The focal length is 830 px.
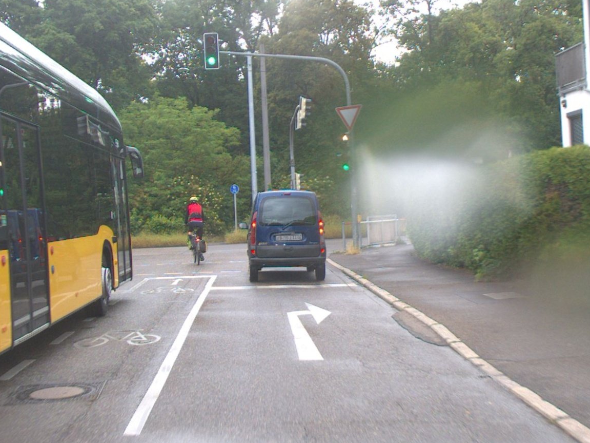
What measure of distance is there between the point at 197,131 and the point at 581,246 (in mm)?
35144

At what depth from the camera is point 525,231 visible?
13276 millimetres

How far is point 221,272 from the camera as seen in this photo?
1981 centimetres

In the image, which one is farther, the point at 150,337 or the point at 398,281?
the point at 398,281

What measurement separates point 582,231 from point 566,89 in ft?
38.9

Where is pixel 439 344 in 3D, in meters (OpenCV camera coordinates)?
(1.63, 1.32, 9.27)

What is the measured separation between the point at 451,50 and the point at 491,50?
53.3 ft

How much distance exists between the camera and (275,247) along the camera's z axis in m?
16.7

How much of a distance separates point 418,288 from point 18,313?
25.5ft

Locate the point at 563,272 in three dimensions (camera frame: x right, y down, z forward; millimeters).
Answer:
(4040, 735, 12292)

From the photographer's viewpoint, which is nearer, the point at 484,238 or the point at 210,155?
the point at 484,238

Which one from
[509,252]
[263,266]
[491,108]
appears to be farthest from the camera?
[491,108]

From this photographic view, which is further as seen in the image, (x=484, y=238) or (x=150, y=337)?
(x=484, y=238)

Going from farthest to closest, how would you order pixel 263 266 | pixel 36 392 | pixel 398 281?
pixel 263 266 → pixel 398 281 → pixel 36 392

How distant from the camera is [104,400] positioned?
6828mm

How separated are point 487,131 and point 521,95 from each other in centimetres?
279

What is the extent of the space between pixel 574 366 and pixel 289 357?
2846 millimetres

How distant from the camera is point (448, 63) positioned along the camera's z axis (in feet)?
240

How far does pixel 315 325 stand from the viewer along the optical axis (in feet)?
35.2

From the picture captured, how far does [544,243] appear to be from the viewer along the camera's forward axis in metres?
12.8

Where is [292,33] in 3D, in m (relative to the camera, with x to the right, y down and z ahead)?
(-0.12, -11.20, 51.68)

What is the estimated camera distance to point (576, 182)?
40.1ft

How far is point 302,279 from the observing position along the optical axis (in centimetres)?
1765
